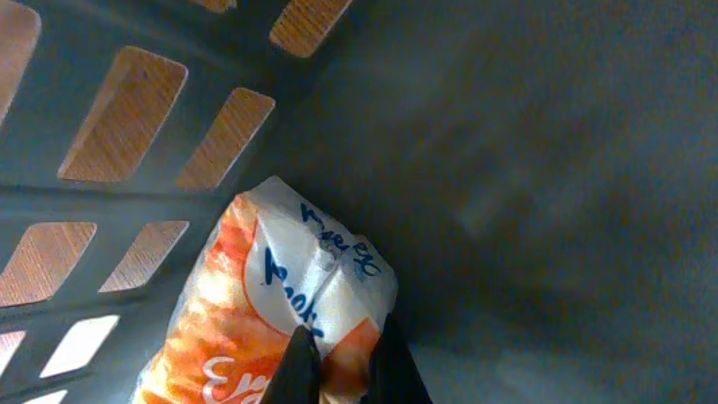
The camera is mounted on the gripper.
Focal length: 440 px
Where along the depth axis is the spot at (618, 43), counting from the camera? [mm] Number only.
78

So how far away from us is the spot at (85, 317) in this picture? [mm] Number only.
100

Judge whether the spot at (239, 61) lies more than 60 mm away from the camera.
yes

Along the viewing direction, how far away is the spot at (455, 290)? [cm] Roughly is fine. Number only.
9

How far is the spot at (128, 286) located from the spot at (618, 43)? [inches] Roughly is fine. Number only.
4

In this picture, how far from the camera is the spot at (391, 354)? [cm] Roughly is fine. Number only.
7

